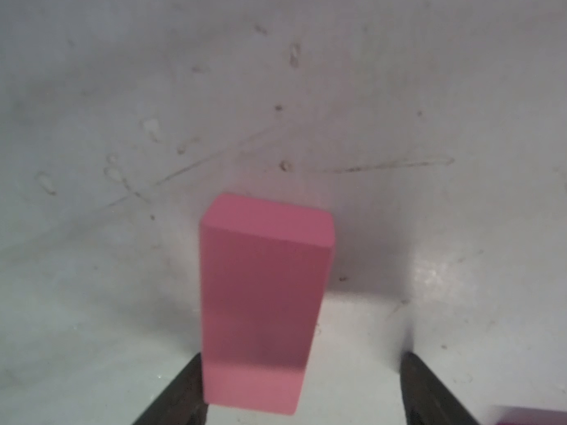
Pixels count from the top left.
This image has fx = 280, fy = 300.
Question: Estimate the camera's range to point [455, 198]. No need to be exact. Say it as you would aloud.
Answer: Sixty-three millimetres.

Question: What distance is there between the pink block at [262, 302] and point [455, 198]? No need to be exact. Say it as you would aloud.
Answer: Fifty-one millimetres.

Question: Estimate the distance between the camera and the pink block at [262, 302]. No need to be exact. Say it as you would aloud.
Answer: Sixty-five millimetres.

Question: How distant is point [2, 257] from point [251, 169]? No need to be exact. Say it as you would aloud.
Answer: Seventy-nine millimetres.

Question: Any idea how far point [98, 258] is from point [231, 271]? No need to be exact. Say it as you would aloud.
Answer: Forty-six millimetres.

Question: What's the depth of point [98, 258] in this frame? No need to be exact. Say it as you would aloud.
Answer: Eighty-four millimetres.

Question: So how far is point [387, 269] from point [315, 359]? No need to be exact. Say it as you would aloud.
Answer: Forty-two millimetres.

